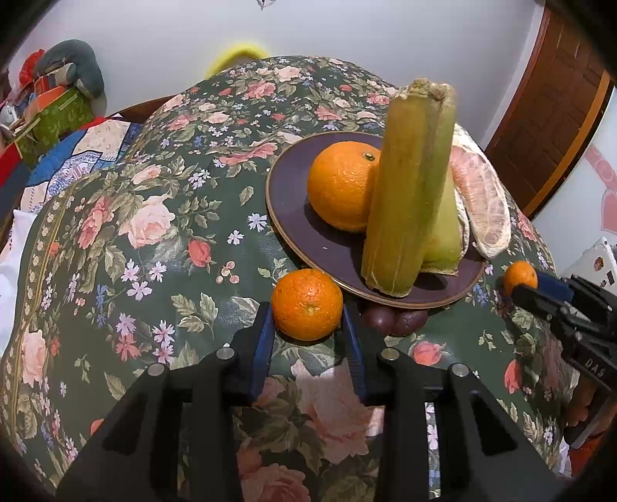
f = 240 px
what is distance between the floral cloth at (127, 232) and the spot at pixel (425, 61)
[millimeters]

roughly 1765 millimeters

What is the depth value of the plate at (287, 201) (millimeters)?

Somewhere near 166 millimeters.

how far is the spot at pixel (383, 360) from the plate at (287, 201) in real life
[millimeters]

It comes to 125 millimeters.

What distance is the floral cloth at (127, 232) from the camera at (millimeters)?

Maybe 130 millimeters.

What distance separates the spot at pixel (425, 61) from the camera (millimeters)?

It's about 1047 millimeters away.

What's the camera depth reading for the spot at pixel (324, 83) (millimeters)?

405 millimeters.

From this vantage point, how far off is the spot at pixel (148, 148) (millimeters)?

I'd say 294 millimeters.

